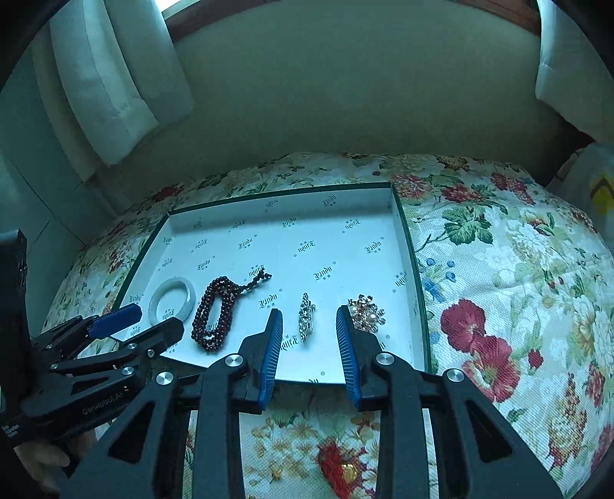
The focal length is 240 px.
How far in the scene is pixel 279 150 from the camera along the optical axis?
0.488 meters

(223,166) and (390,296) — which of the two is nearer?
(390,296)

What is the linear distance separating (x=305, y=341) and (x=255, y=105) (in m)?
0.458

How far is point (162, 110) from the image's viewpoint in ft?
1.061

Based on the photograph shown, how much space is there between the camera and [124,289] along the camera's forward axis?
0.232 meters

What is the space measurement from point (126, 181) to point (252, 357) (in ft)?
2.609

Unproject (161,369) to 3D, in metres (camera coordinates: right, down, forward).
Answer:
(-0.151, 0.115, 0.185)

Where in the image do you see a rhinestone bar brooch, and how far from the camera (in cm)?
(305, 317), 19.6 cm

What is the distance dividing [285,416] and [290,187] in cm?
30.0

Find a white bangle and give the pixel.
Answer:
[172, 301]

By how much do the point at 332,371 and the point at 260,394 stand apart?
11.4 centimetres

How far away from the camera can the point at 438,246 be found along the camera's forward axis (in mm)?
225

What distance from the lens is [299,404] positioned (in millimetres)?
155

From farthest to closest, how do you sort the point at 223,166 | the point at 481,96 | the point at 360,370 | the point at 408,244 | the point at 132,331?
the point at 223,166
the point at 481,96
the point at 132,331
the point at 408,244
the point at 360,370

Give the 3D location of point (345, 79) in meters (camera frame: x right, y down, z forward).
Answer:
(0.069, -0.342, 0.355)

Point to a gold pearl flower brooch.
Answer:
[367,310]

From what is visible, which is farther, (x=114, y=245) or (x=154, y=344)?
(x=114, y=245)

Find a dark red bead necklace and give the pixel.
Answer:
[217,313]

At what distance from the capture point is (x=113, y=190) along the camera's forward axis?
1.869 feet

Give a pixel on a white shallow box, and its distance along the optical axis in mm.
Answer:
(326, 246), 251 mm

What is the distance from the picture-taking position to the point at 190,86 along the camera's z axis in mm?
365

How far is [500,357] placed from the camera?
13.7cm
